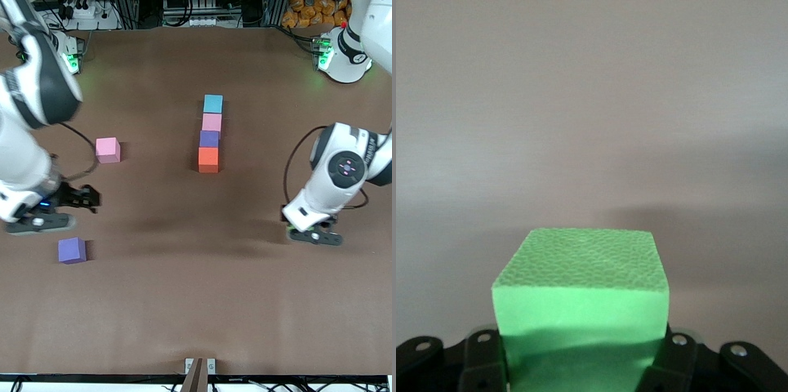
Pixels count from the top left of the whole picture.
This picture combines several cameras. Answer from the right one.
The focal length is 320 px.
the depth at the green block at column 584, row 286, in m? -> Roughly 0.104 m
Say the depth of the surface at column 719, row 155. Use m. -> Roughly 0.243 m
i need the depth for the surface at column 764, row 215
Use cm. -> Roughly 24.6 cm
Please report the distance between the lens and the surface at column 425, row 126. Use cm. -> Roughly 25.4 cm
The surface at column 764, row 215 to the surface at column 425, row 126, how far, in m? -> Roughly 0.278 m
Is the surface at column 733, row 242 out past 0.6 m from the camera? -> No
